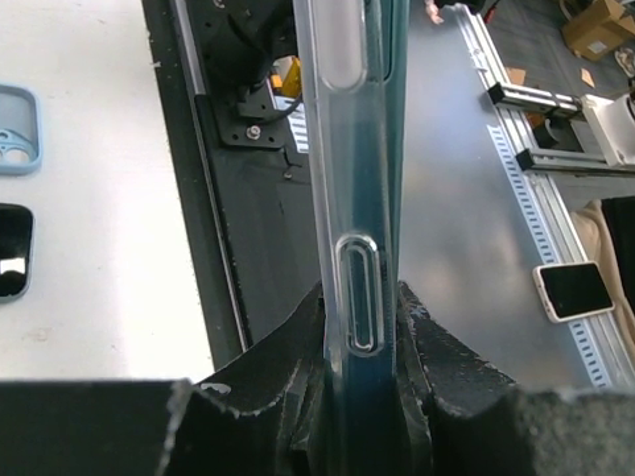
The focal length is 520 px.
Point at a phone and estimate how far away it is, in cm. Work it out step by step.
Location: (572, 289)
Opposite edges: (567, 264), (579, 316)
Size in pixels = sqrt((579 - 567)**2 + (316 - 264)**2) = 53 px
Real size ~ 7.6 cm
Distance = focal length * real size / size in pixels = 520 * 7.6 / 53 = 74.6 cm
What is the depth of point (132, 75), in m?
0.468
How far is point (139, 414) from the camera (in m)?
0.033
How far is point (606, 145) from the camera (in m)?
0.926
